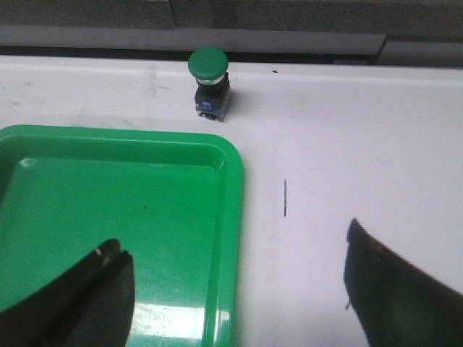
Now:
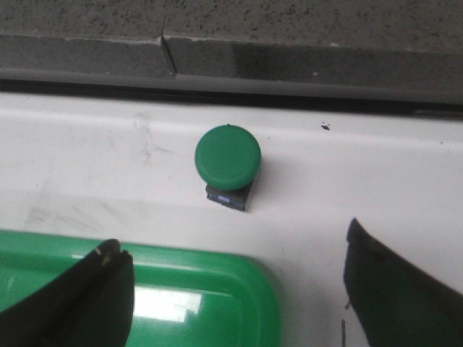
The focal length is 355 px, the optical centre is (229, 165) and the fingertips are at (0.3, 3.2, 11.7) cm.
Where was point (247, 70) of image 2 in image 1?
[220, 20]
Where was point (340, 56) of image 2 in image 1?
[273, 5]
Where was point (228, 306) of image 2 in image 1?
[210, 175]
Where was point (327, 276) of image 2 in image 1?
[275, 156]
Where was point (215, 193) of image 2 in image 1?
[200, 100]
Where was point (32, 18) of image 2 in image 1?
out of view
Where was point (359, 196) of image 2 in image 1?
[297, 111]
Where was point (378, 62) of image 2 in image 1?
[296, 9]
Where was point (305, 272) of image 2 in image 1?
[260, 154]
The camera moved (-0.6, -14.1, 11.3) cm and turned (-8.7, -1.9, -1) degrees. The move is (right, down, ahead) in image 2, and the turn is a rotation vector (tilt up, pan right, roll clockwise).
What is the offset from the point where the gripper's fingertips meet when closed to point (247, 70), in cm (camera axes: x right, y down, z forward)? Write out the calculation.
Same point in image 1: (220, 20)
Lens distortion: small
Without the rotation = (220, 20) rotated by (8.7, 1.9, 1) degrees = (235, -48)
Disparity in y = -48 − 70 = -118 px
Pixels from centre = -48 − 165 = -213 px
Depth = (focal length × move down − pixels from centre × move ahead) / disparity = (355 × (-14.1) − (-213) × 11.3) / (-118) = (-5005.5 − (-2406.9)) / (-118) = -2598.6 / (-118) = 22.0 cm
Right of the camera = (x − centre x) × depth / focal length = (247 − 229) × 22.0 / 355 = 1.1 cm
Down from the camera = (y − centre y) × depth / focal length = (70 − 165) × 22.0 / 355 = -5.9 cm
Offset = (right, down, depth) − fingertips = (1.1, -5.9, 22.0) − (0.3, 3.2, 11.7) = (0.8, -9.1, 10.3) cm
Between the fingers? no
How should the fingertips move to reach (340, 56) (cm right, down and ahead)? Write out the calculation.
Same point in image 1: (273, 5)
Lens distortion: small
Without the rotation = (273, 5) rotated by (8.7, 1.9, 1) degrees = (293, -65)
Disparity in y = -65 − 56 = -121 px
Pixels from centre = -65 − 165 = -230 px
Depth = (focal length × move down − pixels from centre × move ahead) / disparity = (355 × (-14.1) − (-230) × 11.3) / (-121) = (-5005.5 − (-2599)) / (-121) = -2406.5 / (-121) = 19.9 cm
Right of the camera = (x − centre x) × depth / focal length = (340 − 229) × 19.9 / 355 = 6.2 cm
Down from the camera = (y − centre y) × depth / focal length = (56 − 165) × 19.9 / 355 = -6.1 cm
Offset = (right, down, depth) − fingertips = (6.2, -6.1, 19.9) − (0.3, 3.2, 11.7) = (5.9, -9.3, 8.2) cm
Between the fingers? no
